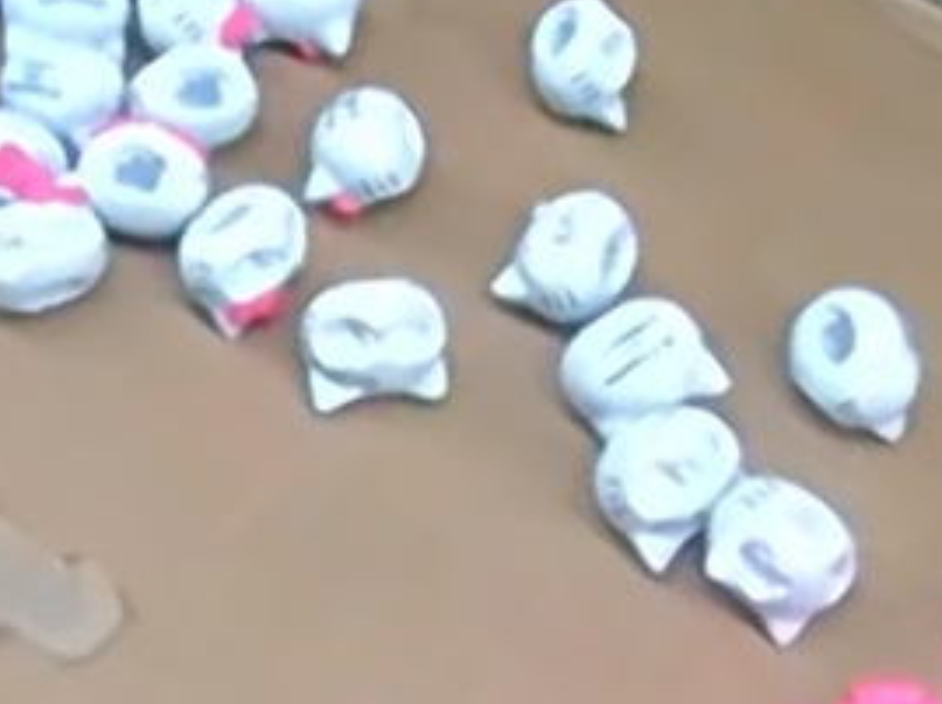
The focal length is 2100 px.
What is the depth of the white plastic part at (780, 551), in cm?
35.8
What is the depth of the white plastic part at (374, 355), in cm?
38.6
